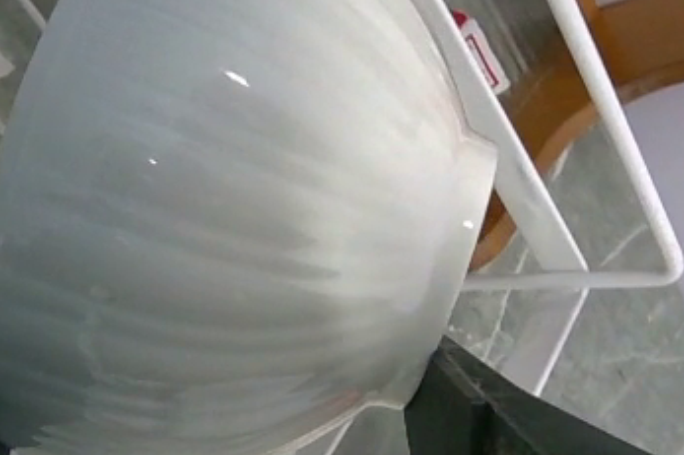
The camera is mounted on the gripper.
Measured at the fingertips, my distance to the dish rack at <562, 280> is 11.6 centimetres.
Measured at the fingertips, my distance to the white bowl at <239, 194> is 5.0 centimetres.
